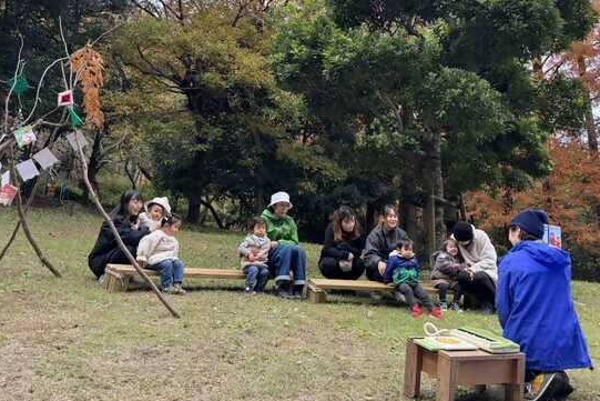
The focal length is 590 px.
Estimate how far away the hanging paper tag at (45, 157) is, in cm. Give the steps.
Edge pixels: (39, 151), (52, 167)
Physical size ≈ 23.0 cm
Size in the image = √((52 - 39)² + (167 - 151)²) = 21 px
Depth = focal length · physical size / size in the image = 590 · 23.0 / 21 = 646.2 cm
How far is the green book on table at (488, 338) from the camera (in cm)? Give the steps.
Edge pixels: (457, 328), (517, 352)
Physical size ≈ 40.3 cm
Size in the image = √((517 - 457)² + (352 - 328)²) = 65 px
Depth = focal length · physical size / size in the image = 590 · 40.3 / 65 = 365.8 cm
